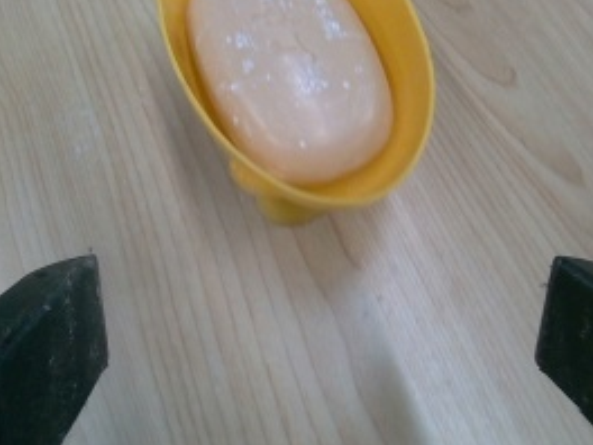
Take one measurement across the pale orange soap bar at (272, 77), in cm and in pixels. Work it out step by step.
Real size: about 5.3 cm
Endpoints: (214, 102), (367, 38)
Size in the image = sqrt((367 - 214)^2 + (102 - 38)^2) = 166 px
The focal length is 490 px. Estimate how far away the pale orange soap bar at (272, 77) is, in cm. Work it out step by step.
Depth = focal length * real size / size in the image = 490 * 5.3 / 166 = 15.6 cm
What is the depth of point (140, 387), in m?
0.172
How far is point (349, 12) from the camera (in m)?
0.160
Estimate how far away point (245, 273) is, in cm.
18.3
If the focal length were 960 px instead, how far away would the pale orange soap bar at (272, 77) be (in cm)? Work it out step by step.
Depth = focal length * real size / size in the image = 960 * 5.3 / 166 = 30.7 cm
